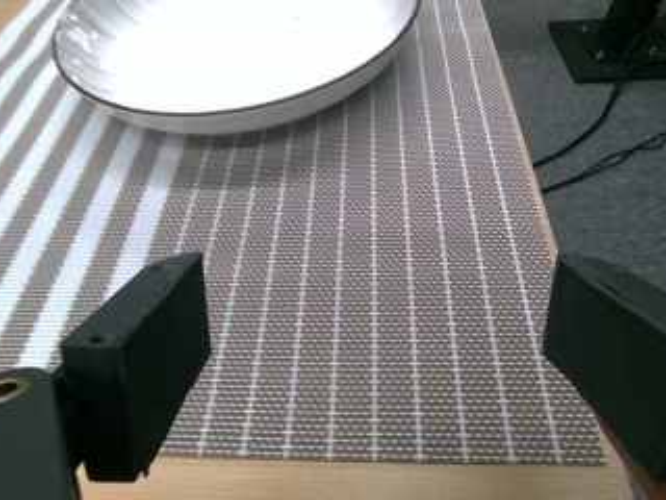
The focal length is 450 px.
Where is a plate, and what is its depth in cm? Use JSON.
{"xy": [196, 67], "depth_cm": 24.1}
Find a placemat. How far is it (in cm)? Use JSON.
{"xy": [359, 213], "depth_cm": 18.2}
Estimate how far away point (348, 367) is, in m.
0.14
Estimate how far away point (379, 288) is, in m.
0.16
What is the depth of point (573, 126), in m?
1.16
